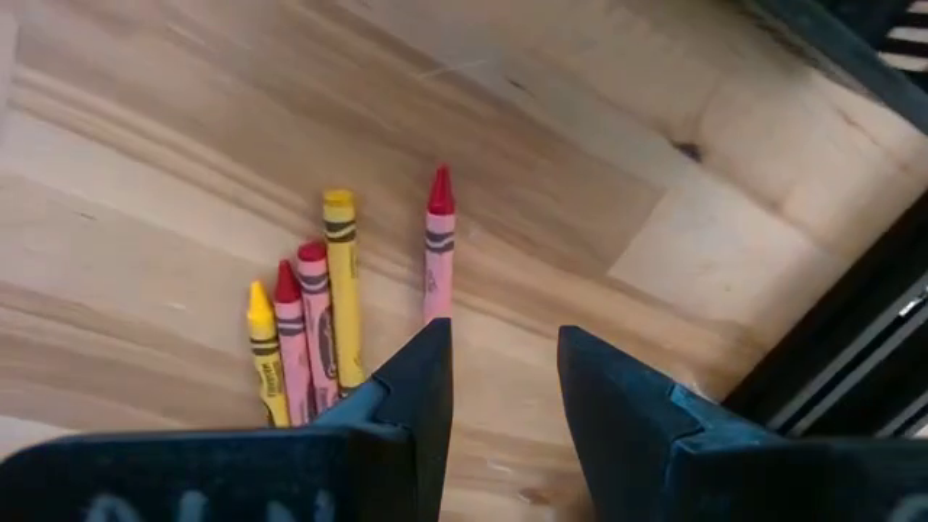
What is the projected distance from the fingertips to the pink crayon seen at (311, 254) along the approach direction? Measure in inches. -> 1.4 inches
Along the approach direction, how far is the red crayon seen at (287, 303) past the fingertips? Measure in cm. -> 3.2 centimeters
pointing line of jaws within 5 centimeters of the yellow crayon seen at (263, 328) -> no
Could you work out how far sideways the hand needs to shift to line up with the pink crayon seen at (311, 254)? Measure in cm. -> 5.8 centimeters to the left
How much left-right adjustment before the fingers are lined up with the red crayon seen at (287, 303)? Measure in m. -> 0.066 meters to the left
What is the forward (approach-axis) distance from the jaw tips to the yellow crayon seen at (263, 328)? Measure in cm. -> 3.2 centimeters
